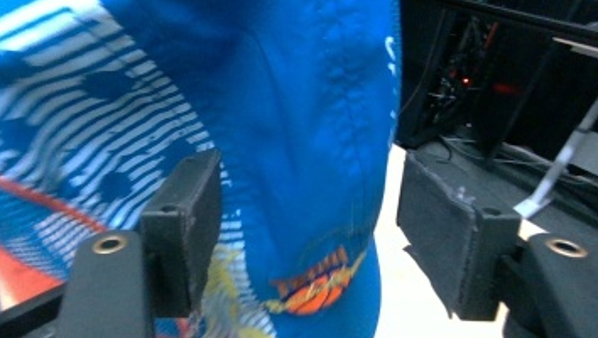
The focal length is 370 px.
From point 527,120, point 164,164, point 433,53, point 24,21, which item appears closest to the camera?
point 24,21

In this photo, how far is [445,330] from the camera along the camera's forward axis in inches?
14.71

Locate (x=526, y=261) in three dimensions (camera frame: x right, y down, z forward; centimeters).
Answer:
(4.3, 1.7, 7.3)

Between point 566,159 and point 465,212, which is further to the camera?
point 566,159

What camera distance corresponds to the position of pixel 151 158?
0.418 feet

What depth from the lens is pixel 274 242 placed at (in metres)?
0.143

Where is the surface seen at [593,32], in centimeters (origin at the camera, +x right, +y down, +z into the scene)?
(72.6, -33.7, 94.6)

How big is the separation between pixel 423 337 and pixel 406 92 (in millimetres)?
1455

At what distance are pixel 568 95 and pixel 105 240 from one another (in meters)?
1.982

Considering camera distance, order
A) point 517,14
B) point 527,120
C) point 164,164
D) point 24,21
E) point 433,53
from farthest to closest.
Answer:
point 527,120 > point 433,53 > point 517,14 > point 164,164 > point 24,21

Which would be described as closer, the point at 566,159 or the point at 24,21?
the point at 24,21

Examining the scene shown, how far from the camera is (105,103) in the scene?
0.377 ft

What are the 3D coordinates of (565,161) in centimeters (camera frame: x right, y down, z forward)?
(108.3, -3.2, 156.4)

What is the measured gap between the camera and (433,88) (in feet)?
5.720

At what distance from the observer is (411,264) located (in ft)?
1.440

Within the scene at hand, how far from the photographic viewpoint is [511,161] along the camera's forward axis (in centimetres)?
193.3

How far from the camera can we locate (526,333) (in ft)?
0.236

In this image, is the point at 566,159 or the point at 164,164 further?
the point at 566,159

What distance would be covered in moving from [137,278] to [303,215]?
84mm

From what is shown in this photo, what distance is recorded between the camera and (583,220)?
168.4 cm

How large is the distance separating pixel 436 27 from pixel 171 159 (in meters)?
1.532

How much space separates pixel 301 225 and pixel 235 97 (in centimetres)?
5.4

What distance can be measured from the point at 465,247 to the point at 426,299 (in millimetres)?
356
